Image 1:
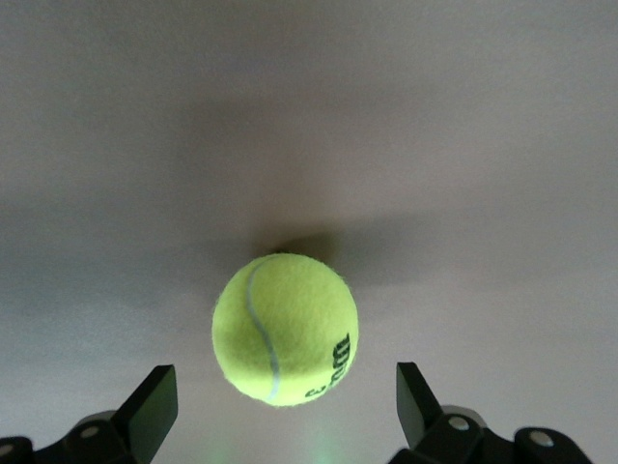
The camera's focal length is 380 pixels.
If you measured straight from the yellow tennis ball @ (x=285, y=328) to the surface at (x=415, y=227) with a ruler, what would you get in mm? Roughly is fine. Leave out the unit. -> 80
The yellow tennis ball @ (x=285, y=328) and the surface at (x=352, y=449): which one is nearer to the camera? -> yellow tennis ball @ (x=285, y=328)
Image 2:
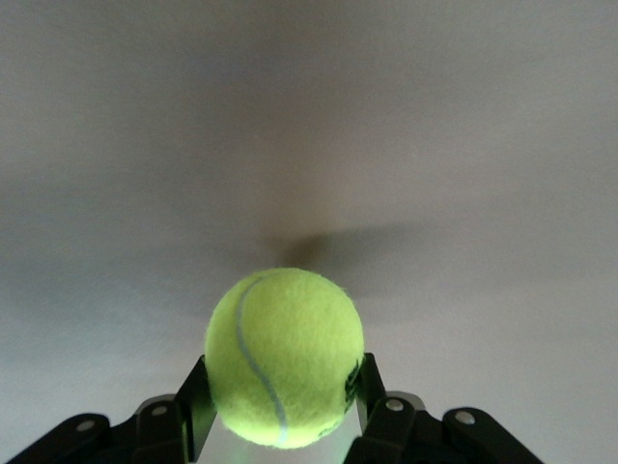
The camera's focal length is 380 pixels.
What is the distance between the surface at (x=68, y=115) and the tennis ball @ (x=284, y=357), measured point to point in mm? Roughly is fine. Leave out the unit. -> 113
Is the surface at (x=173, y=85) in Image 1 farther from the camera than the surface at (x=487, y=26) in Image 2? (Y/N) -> Y.
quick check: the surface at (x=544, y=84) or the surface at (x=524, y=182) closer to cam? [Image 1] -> surface at (x=544, y=84)
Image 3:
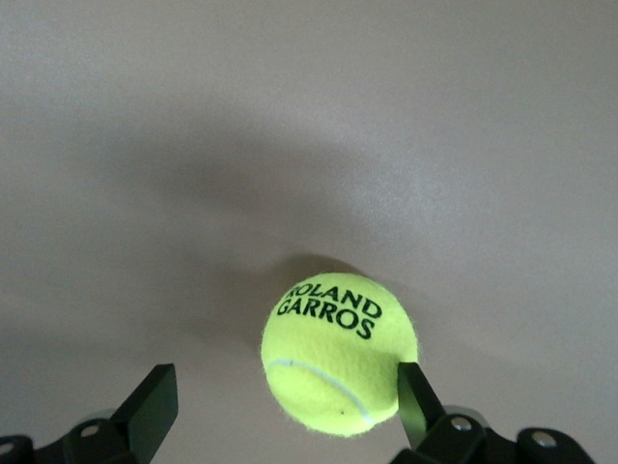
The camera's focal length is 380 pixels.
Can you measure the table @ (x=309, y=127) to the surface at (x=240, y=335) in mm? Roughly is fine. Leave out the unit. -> 104
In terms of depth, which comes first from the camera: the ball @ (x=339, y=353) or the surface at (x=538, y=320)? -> ball @ (x=339, y=353)
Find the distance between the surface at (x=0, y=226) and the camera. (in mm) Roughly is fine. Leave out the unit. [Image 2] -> 163
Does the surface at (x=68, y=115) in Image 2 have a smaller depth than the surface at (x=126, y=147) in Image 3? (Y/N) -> Y.
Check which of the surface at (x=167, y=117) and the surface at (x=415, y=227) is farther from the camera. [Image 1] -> surface at (x=415, y=227)
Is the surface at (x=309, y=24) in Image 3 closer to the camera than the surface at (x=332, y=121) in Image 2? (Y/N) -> N.
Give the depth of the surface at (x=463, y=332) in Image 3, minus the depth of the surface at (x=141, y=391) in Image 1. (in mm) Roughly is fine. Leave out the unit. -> 56
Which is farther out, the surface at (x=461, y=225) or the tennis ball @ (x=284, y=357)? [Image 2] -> surface at (x=461, y=225)
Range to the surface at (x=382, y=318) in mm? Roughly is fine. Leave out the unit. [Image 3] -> 148
